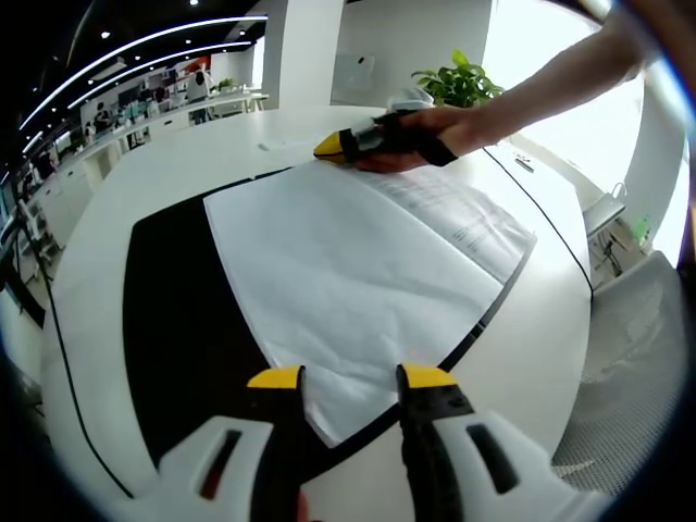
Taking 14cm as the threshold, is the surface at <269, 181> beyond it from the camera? yes
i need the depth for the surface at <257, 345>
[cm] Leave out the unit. 13.0
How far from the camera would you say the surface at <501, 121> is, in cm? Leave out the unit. 19.1
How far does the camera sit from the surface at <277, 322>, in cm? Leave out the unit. 14.3
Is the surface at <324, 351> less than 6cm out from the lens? no
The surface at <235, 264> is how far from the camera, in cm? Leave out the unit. 17.5
